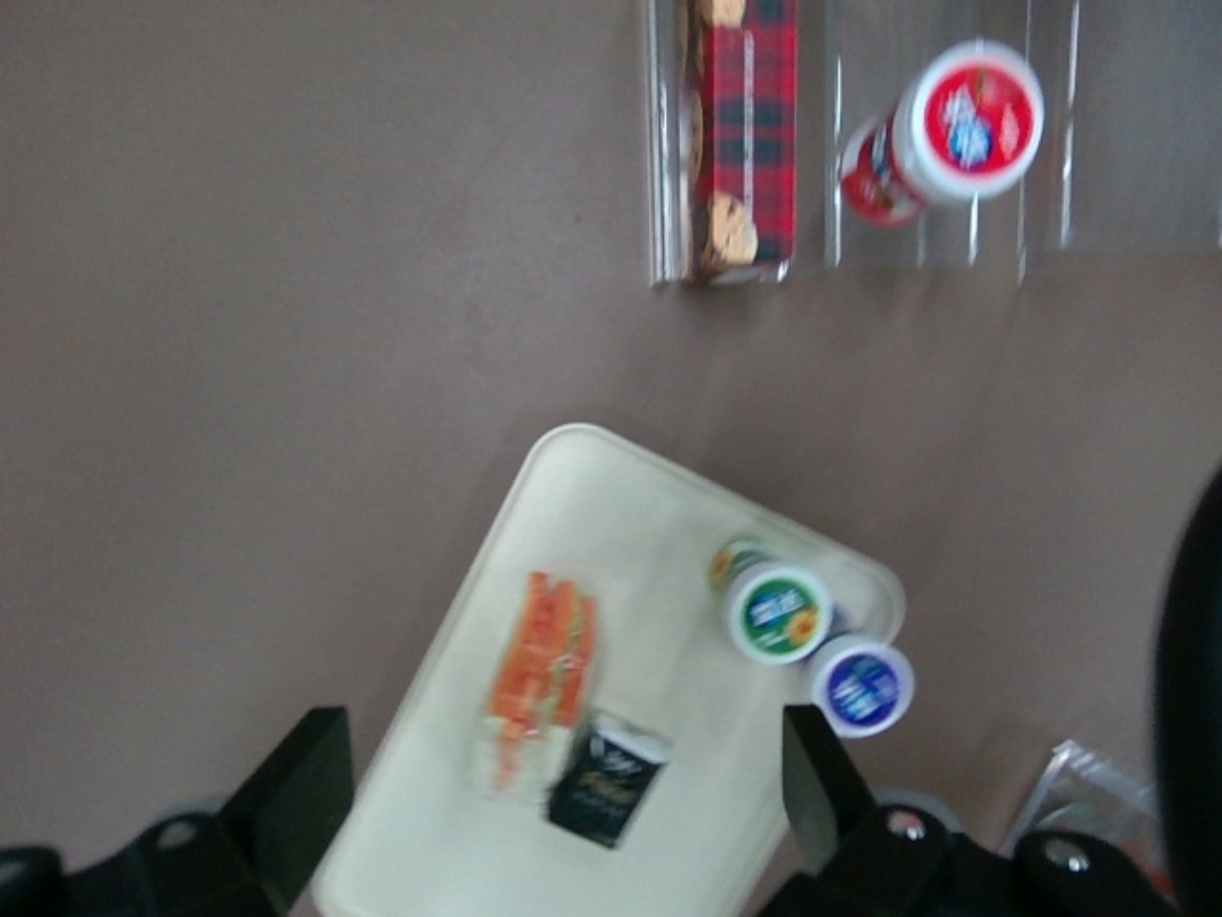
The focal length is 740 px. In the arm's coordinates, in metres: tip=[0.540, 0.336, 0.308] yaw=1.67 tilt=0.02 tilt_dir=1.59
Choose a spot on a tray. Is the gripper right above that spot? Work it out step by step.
Tray: at (648, 554)
Spot straight below the gripper: (594, 480)
Gap right in the picture ≈ 0.033 m
Gap up in the picture ≈ -0.050 m
Picture right, in the arm's axes = (cos(yaw), sin(yaw)) = (cos(1.67), sin(1.67)) = (-0.099, 0.995)
Picture up, in the arm's axes = (-sin(yaw), cos(yaw)) = (-0.995, -0.099)
Move = gap right × picture right + gap up × picture up = 0.033 × (-0.099, 0.995) + (-0.050) × (-0.995, -0.099) = (0.046, 0.038) m
New position = tip + move = (0.540, 0.336) + (0.046, 0.038) = (0.586, 0.374) m
Length of the move = √(0.046² + 0.038²) = 0.060 m
Lined up (within 0.02 m)? 0.060 ≥ 0.02, so no
